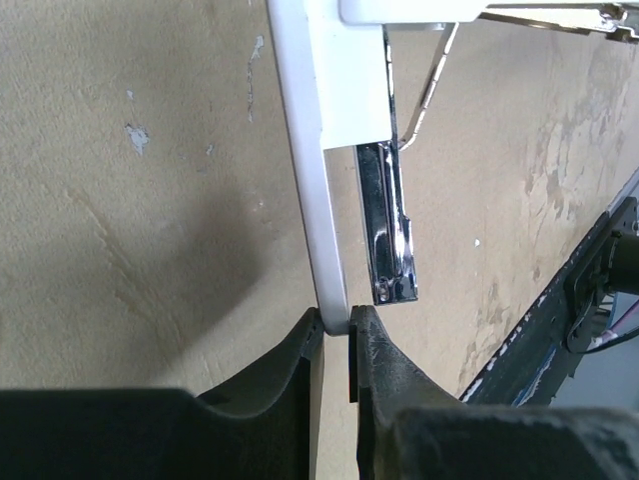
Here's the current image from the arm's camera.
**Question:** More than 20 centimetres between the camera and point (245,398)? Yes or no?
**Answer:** no

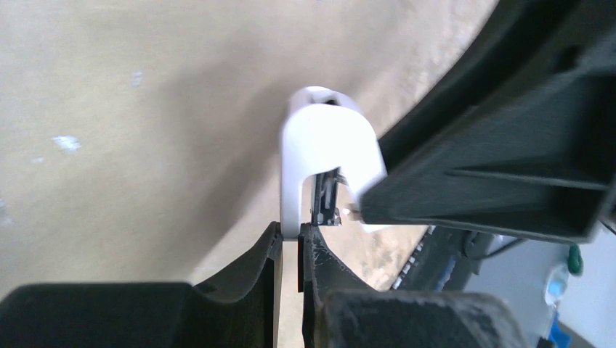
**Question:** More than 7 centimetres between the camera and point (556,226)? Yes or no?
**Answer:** yes

